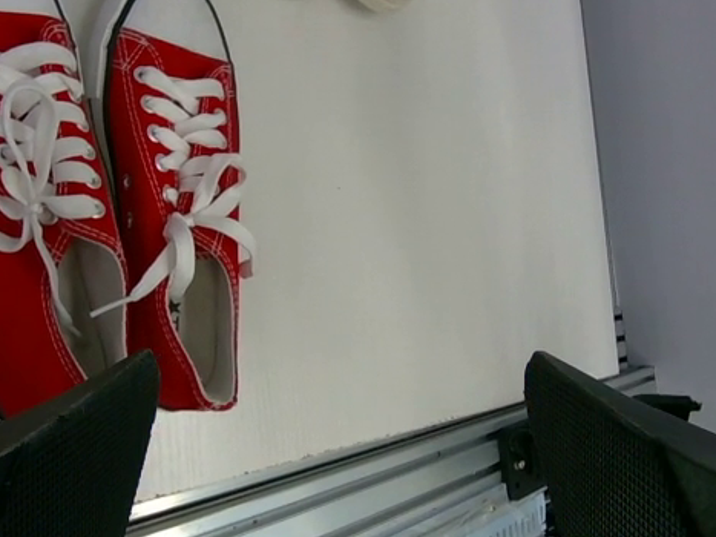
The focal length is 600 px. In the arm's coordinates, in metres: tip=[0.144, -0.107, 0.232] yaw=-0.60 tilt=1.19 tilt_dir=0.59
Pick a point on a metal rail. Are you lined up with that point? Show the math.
Metal rail: pixel (370, 514)
Where the gripper would land if lowered vertically: (51, 373)
Offset right in the image ≈ 0.237 m
Offset up in the image ≈ -0.104 m
Image right, in the arm's axes = (cos(yaw), sin(yaw)) = (cos(-0.60), sin(-0.60)) = (0.825, -0.565)
Image up, in the arm's axes = (-sin(yaw), cos(yaw)) = (0.565, 0.825)
Move = offset right × image right + offset up × image up = 0.237 × (0.825, -0.565) + (-0.104) × (0.565, 0.825) = (0.137, -0.220) m
Goal = tip + move = (0.144, -0.107) + (0.137, -0.220) = (0.281, -0.327) m
Distance to move = √(0.137² + (-0.220)²) = 0.259 m
Lined up (within 0.02 m)? 0.259 ≥ 0.02, so no
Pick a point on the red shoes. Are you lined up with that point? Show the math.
Red shoes: pixel (178, 209)
Where the gripper would land if lowered vertically: (51, 373)
Offset right in the image ≈ 0.041 m
Offset up in the image ≈ 0.084 m
Image right, in the arm's axes = (cos(yaw), sin(yaw)) = (cos(-0.60), sin(-0.60)) = (0.825, -0.565)
Image up, in the arm's axes = (-sin(yaw), cos(yaw)) = (0.565, 0.825)
Move = offset right × image right + offset up × image up = 0.041 × (0.825, -0.565) + 0.084 × (0.565, 0.825) = (0.081, 0.046) m
Goal = tip + move = (0.144, -0.107) + (0.081, 0.046) = (0.225, -0.061) m
Distance to move = √(0.081² + 0.046²) = 0.093 m
Lined up (within 0.02 m)? 0.093 ≥ 0.02, so no
